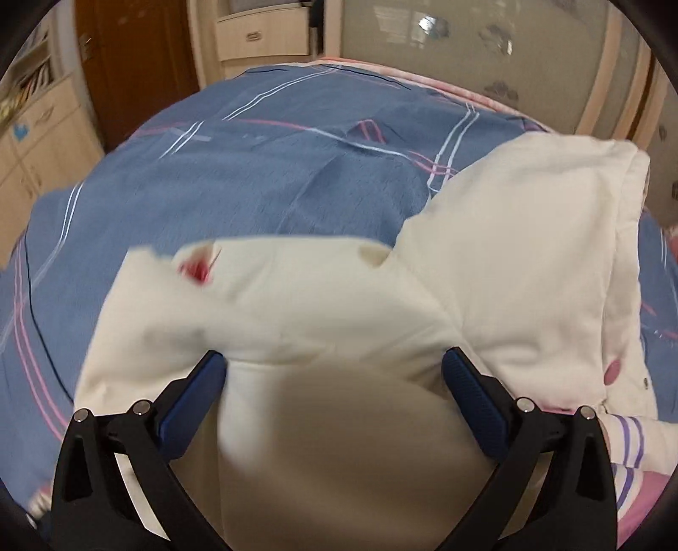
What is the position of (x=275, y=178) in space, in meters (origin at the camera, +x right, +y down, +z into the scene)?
(-0.054, -0.091, 0.224)

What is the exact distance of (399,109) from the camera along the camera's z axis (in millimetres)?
334

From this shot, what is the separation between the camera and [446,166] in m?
0.245

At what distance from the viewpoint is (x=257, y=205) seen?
0.200 m

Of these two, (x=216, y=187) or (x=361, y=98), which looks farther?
(x=361, y=98)

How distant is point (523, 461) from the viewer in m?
0.040

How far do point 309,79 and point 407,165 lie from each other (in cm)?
38.5

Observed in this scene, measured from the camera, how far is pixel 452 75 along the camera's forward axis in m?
0.480

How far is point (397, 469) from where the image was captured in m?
0.085

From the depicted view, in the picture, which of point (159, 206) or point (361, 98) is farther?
point (361, 98)

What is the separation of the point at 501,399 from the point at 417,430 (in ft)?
0.136

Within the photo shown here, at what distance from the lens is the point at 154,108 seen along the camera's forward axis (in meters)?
1.039

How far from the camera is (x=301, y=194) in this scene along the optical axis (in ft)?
0.683

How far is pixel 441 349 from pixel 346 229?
10.6 centimetres

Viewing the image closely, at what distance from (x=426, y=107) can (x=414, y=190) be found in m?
0.257

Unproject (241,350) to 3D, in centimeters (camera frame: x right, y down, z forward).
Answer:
(-4.4, 3.5, 11.5)

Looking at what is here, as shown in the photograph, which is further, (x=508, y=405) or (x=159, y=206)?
(x=159, y=206)
